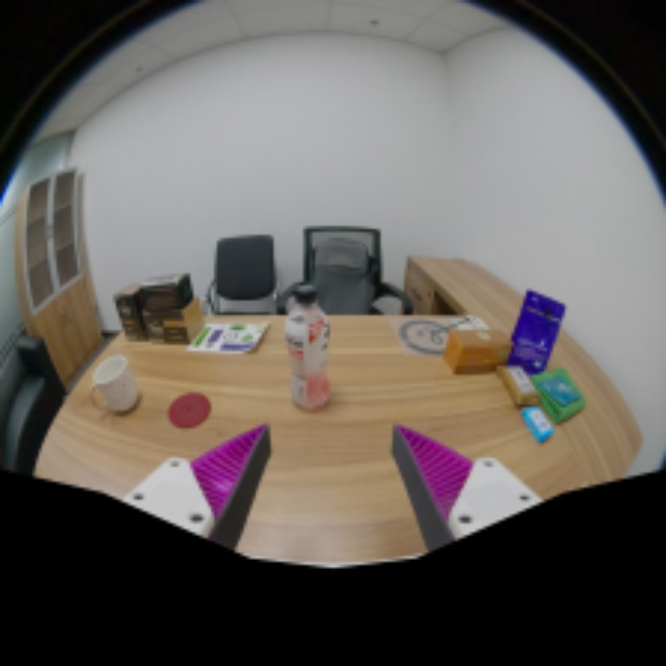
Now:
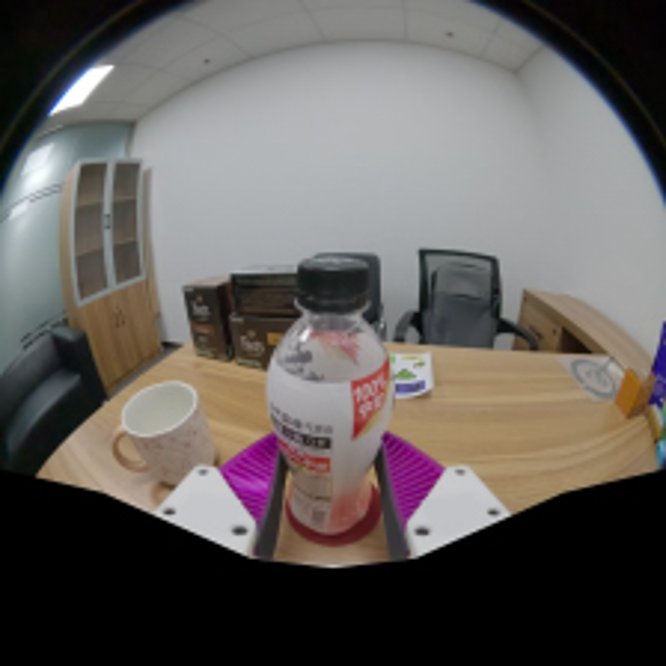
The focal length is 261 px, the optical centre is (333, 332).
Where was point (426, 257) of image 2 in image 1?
[311, 234]
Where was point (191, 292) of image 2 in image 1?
[118, 299]
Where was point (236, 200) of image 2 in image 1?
[154, 195]
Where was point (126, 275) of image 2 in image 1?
[67, 276]
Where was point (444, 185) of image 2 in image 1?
[337, 166]
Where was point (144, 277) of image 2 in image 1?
[81, 276]
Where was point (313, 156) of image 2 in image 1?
[219, 149]
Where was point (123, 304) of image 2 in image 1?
[67, 304]
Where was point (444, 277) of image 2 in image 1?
[322, 252]
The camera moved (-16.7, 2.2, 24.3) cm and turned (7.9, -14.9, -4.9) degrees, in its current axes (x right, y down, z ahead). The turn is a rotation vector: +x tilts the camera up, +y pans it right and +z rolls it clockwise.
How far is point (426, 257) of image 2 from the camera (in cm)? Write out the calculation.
Match in image 1: (311, 234)
Lens distortion: too large to triangulate
Depth: about 114.4 cm
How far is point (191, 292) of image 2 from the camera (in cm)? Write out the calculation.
Match in image 1: (118, 299)
Lens distortion: too large to triangulate
Depth: about 42.6 cm
